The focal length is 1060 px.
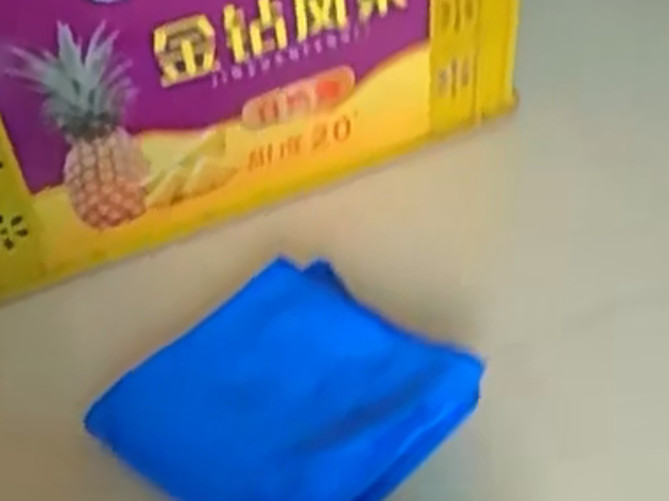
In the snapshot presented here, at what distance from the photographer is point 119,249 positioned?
2.410ft

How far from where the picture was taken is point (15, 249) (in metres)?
0.70

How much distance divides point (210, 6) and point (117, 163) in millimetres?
120

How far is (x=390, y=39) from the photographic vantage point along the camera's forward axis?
724mm

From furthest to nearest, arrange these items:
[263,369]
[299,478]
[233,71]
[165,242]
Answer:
[165,242] > [233,71] > [263,369] > [299,478]

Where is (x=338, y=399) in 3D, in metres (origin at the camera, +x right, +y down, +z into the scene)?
(0.002, 0.082, 0.580)

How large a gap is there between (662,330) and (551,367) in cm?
7.5

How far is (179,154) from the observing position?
2.321ft

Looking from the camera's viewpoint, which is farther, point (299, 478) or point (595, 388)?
point (595, 388)

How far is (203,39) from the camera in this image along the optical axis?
2.140 ft

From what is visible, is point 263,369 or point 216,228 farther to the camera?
point 216,228

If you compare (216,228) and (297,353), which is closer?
(297,353)

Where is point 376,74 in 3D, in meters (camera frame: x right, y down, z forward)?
(0.030, -0.121, 0.734)

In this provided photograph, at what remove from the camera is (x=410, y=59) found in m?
0.75

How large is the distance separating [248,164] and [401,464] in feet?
0.90

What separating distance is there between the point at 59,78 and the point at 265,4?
13.2cm

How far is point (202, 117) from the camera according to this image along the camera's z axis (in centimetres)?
69.2

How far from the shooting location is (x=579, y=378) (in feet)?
2.15

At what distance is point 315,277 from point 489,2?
246 mm

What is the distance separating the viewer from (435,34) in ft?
2.51

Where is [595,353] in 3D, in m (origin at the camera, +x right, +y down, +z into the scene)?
(0.166, 0.066, 0.662)

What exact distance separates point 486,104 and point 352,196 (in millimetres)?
130

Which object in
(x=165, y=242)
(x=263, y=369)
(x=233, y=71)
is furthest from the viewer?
(x=165, y=242)
